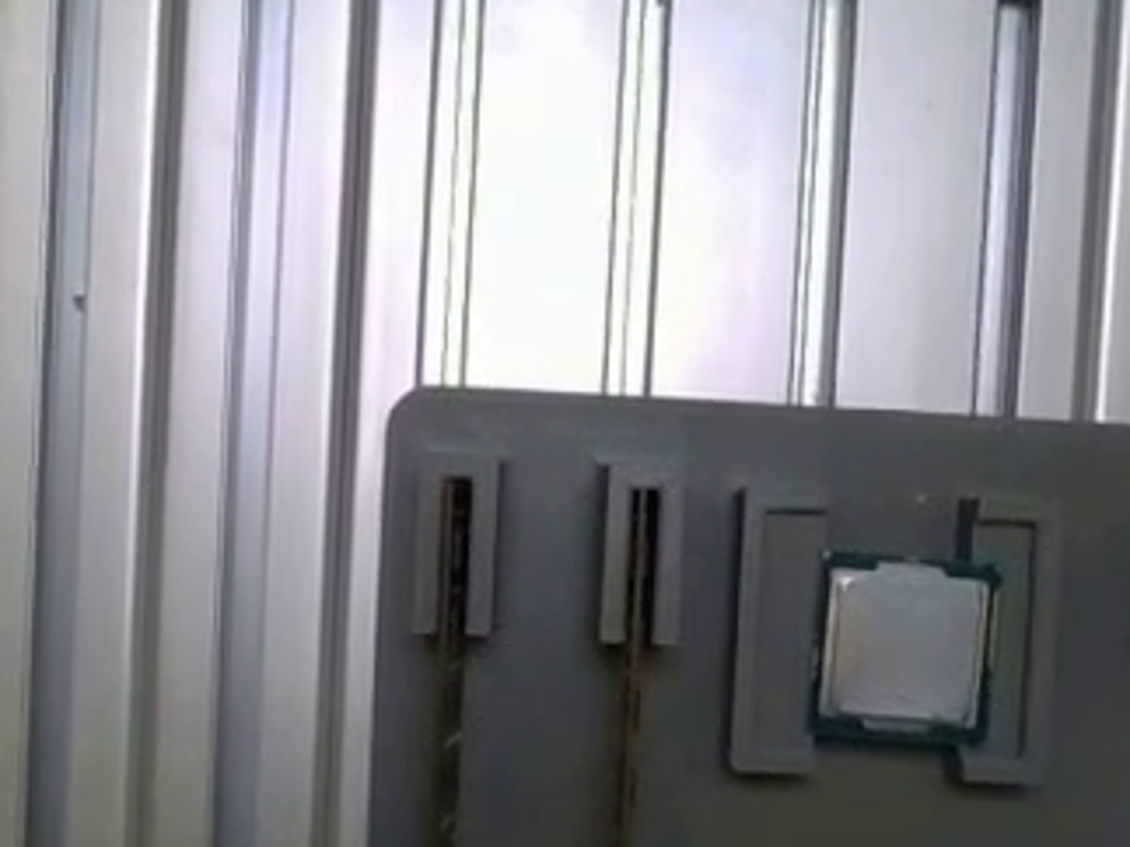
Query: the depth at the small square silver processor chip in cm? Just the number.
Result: 27.7
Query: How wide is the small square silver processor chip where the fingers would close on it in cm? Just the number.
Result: 3.4
